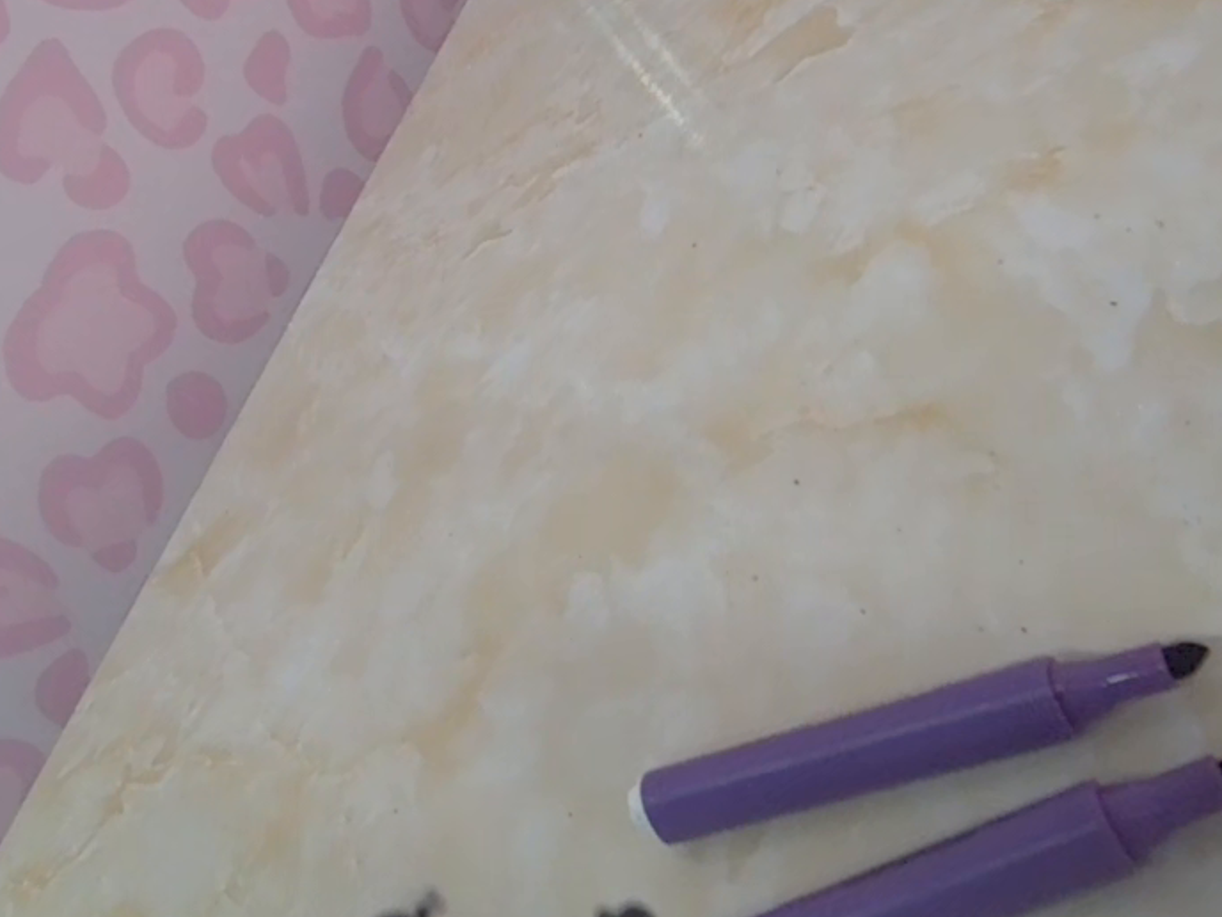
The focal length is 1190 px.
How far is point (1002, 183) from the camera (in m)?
0.320
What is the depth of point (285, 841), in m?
0.365
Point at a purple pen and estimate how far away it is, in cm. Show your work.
Position in the image: (1022, 708)
Endpoints: (636, 810), (1204, 658)
Size in pixels = √((1204 − 636)² + (810 − 658)²) = 588 px
Physical size ≈ 11.8 cm
Distance from the camera = focal length × physical size / size in pixels = 1190 × 11.8 / 588 = 23.9 cm
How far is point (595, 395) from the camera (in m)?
0.386
